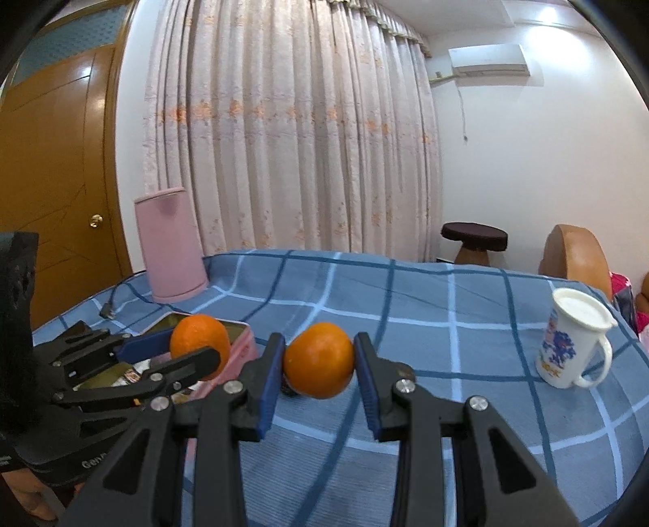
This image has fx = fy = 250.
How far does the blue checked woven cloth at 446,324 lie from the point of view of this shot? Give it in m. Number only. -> 0.32
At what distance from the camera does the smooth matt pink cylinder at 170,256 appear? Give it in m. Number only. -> 0.43
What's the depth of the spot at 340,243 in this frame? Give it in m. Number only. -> 1.53
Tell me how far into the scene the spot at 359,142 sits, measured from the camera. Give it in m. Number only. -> 1.47
